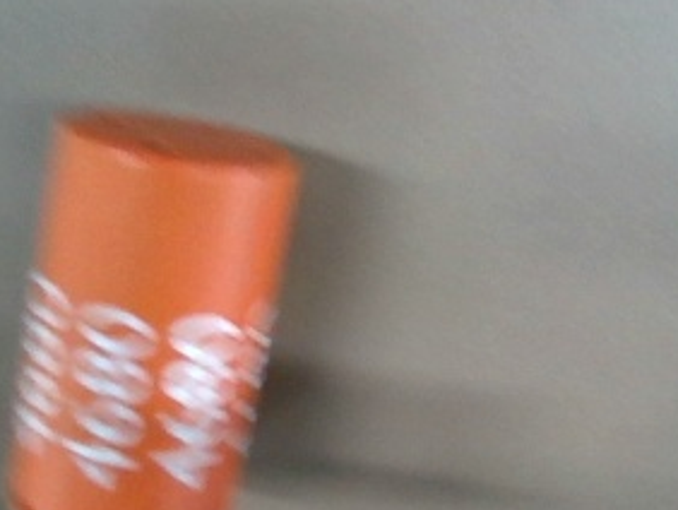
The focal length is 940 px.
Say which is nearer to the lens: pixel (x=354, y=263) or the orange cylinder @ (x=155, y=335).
The orange cylinder @ (x=155, y=335)
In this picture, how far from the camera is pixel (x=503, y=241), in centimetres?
Roughly 20.1 centimetres
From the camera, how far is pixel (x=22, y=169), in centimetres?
Roughly 20.8 centimetres
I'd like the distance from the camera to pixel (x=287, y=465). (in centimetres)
Roughly 22.0 centimetres
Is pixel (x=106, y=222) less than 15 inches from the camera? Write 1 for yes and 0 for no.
1
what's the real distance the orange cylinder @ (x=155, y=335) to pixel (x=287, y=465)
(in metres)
Roughly 0.064 metres
